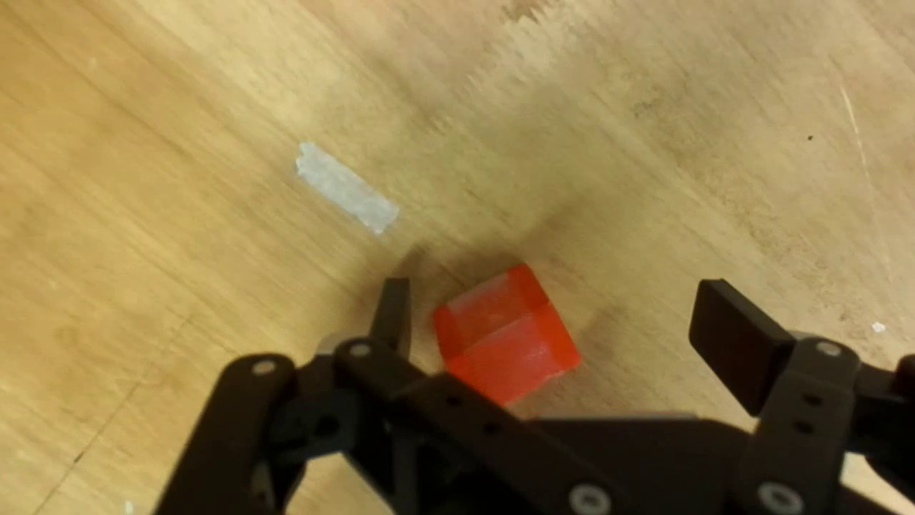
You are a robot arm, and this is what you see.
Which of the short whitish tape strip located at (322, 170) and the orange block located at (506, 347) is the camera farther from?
Seen from the camera, of the short whitish tape strip located at (322, 170) and the orange block located at (506, 347) the further one is the short whitish tape strip.
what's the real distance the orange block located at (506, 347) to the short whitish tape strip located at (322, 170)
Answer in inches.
Measured in 3D, the distance from the orange block located at (506, 347) to the short whitish tape strip located at (322, 170) is 3.6 in.
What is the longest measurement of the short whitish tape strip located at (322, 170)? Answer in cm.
A ruler laid along the short whitish tape strip located at (322, 170) would read about 3.9 cm.
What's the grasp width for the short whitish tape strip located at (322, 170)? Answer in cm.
For the short whitish tape strip located at (322, 170), the width is 1.3 cm.
